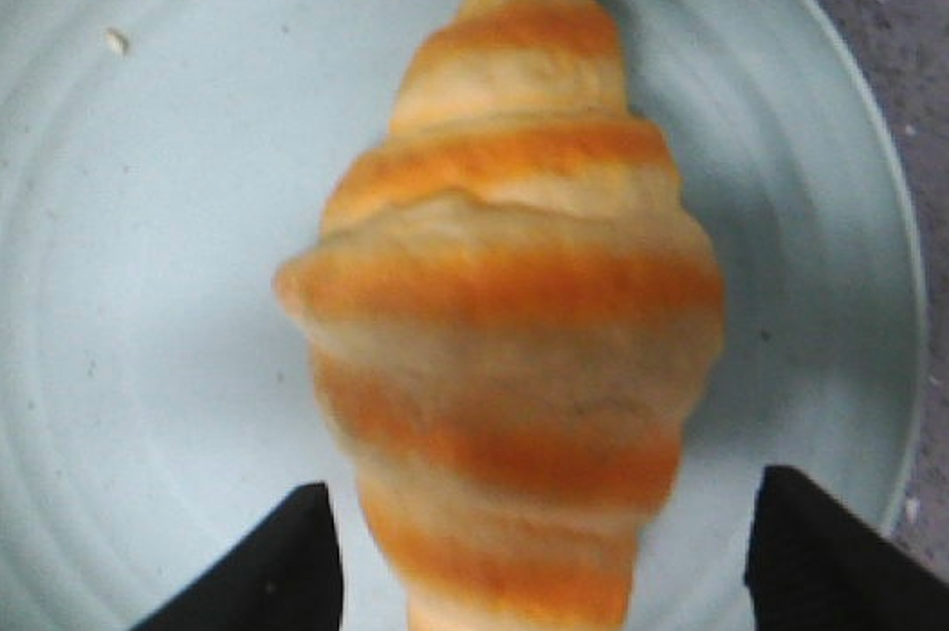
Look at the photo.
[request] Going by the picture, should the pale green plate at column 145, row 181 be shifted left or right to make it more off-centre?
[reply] left
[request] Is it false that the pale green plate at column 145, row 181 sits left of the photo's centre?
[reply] no
